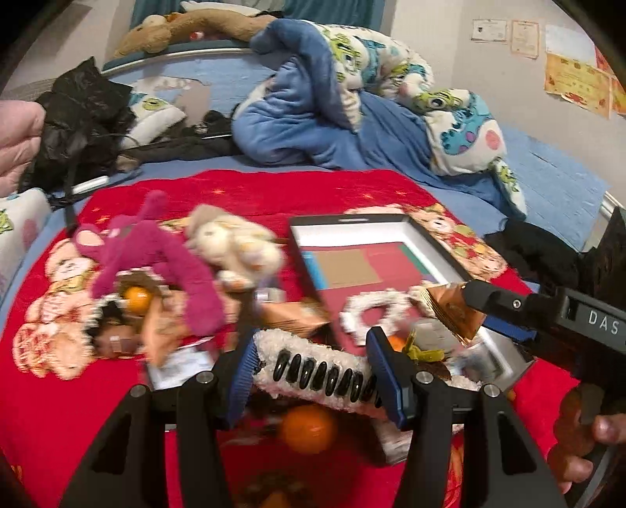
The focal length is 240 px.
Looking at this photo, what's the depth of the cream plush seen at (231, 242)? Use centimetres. 22.7
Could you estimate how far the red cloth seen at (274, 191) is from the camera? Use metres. 0.487
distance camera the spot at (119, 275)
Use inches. 7.6
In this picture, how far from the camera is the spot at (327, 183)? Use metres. 0.556
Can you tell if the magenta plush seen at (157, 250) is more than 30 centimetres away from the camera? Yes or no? no
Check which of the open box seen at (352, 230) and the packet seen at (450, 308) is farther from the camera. open box
